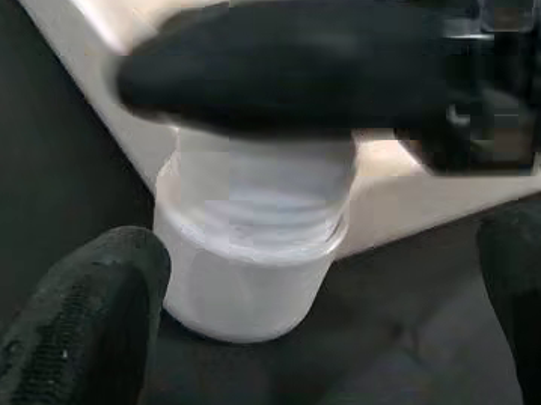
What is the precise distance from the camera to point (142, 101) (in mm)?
131

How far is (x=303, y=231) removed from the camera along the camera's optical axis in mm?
176

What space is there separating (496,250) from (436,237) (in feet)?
0.609

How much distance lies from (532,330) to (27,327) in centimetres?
6.2

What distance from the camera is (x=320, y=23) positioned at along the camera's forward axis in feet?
0.401

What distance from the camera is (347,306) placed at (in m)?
0.233

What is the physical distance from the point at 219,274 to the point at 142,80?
0.073 m

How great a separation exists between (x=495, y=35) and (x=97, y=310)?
9.3 cm

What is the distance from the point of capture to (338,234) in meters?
0.187

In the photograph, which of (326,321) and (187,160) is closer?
(187,160)

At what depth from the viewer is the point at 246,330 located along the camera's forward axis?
201mm

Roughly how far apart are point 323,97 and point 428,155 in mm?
32

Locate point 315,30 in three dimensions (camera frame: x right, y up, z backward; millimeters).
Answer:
(9, 34, -122)

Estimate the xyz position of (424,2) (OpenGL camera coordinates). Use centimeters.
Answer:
(3.2, 4.2, -12.5)

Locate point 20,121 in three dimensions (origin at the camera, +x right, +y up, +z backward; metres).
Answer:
(-0.107, 0.035, -0.263)

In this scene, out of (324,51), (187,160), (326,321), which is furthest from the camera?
(326,321)

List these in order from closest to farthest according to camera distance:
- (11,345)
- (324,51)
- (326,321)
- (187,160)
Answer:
1. (11,345)
2. (324,51)
3. (187,160)
4. (326,321)

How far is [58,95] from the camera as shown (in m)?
0.278

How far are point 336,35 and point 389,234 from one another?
147 millimetres

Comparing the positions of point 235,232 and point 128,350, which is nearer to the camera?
point 128,350

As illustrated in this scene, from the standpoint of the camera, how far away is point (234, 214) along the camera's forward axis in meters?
0.172

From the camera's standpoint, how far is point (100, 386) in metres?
0.070
